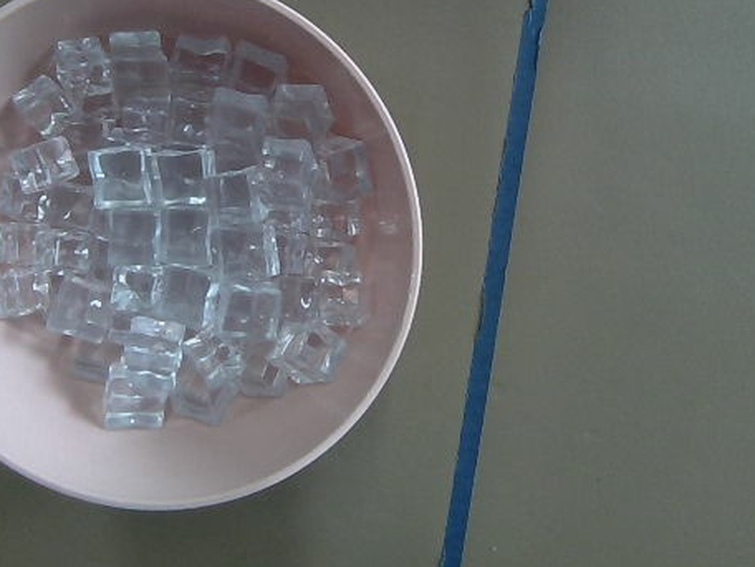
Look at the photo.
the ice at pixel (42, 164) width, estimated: 1.8 cm
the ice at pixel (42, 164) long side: 2.6 cm
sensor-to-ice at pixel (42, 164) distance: 32.7 cm
